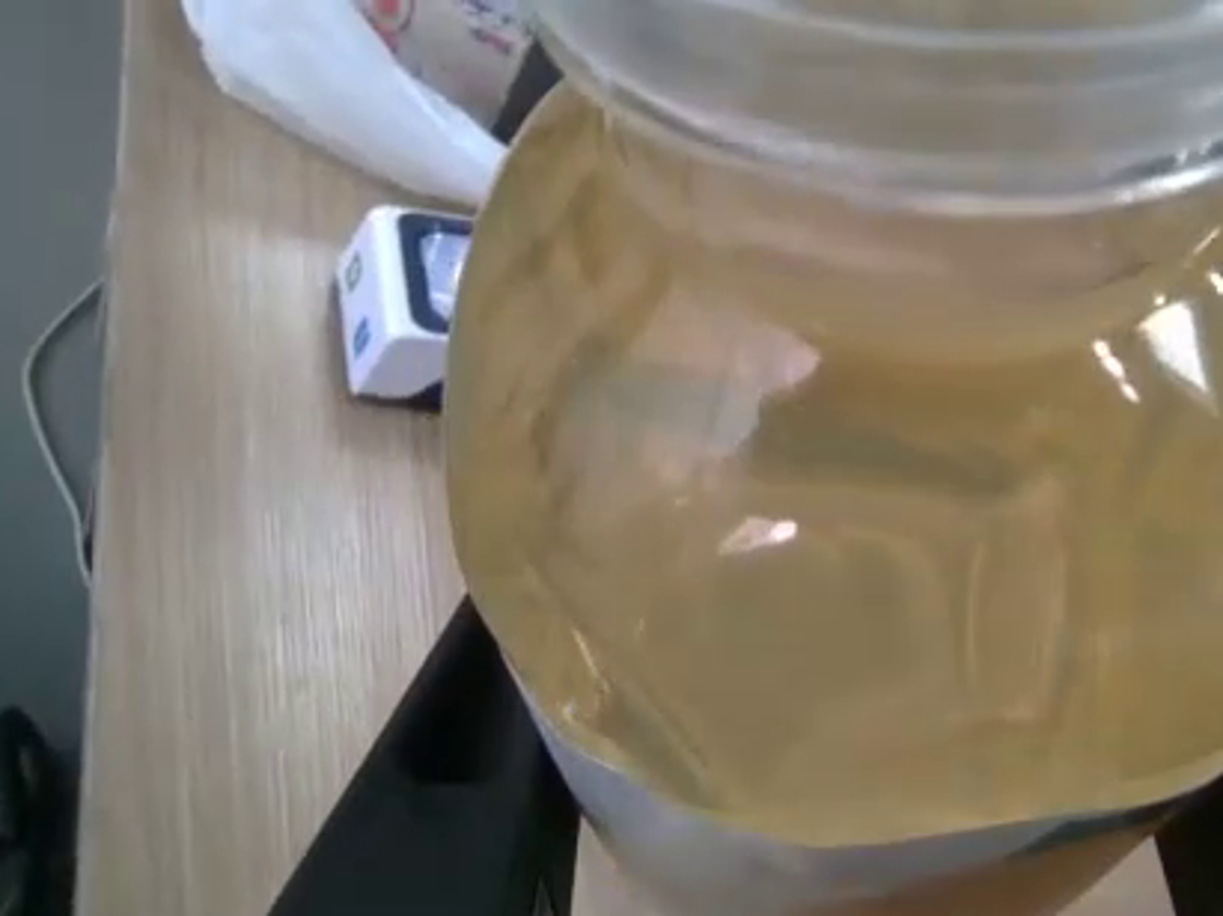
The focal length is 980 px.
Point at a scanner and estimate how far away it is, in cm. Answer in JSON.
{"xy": [406, 298], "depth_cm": 48.6}
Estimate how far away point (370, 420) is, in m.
0.51
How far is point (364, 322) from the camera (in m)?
0.50
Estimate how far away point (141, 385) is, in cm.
44.1
